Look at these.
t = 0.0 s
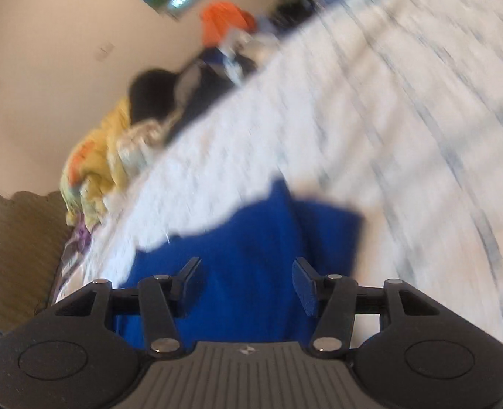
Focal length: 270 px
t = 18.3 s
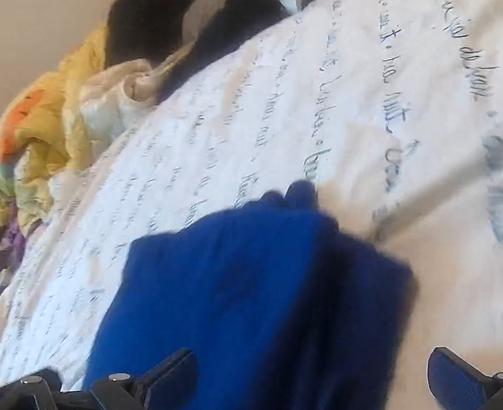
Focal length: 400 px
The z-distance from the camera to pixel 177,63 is 2.6ft.
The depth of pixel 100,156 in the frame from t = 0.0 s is 3.3ft.
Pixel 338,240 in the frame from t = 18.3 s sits 0.6ft from the camera.
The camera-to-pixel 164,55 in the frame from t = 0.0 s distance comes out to 6.3ft.
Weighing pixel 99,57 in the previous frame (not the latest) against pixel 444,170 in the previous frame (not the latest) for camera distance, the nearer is pixel 444,170 in the previous frame (not the latest).
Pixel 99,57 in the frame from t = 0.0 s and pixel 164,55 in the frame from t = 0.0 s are 1.8ft apart.
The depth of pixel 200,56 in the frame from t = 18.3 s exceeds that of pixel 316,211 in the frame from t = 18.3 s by 1.8ft.
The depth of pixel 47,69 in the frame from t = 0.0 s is 5.4ft.
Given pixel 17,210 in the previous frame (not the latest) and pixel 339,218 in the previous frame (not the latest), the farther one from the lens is pixel 17,210 in the previous frame (not the latest).
